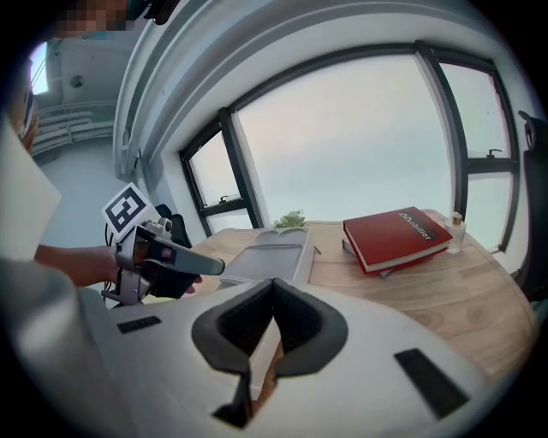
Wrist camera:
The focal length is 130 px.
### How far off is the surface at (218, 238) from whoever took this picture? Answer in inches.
33.3 inches

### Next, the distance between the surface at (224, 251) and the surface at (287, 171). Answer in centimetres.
71.7 centimetres

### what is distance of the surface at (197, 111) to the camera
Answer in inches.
30.6 inches

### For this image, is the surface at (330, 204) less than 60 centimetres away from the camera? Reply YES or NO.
NO

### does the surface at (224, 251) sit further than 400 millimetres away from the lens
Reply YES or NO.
YES

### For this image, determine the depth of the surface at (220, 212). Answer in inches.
54.8 inches

